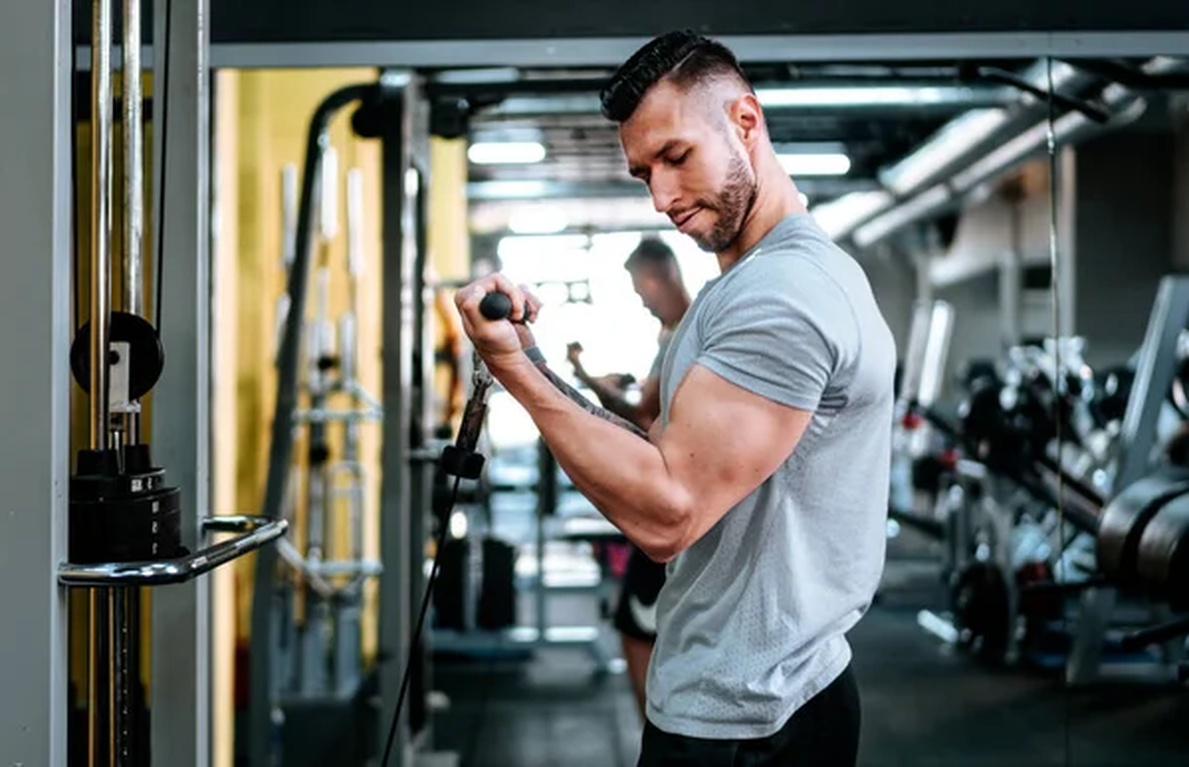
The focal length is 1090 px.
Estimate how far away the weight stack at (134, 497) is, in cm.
125.0
